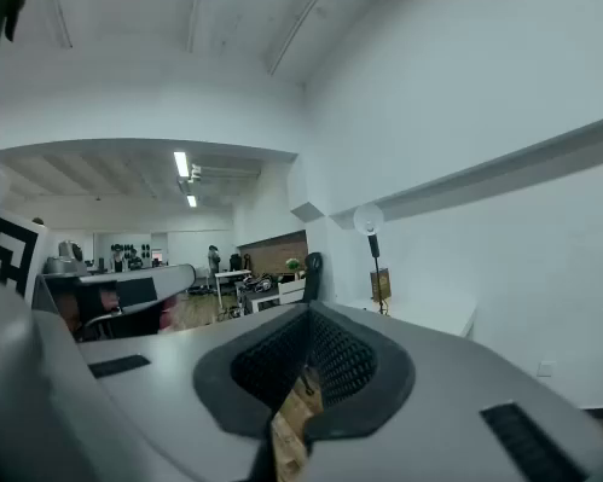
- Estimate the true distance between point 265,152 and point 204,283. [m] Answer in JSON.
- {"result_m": 5.75}
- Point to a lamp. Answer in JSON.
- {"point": [369, 228]}
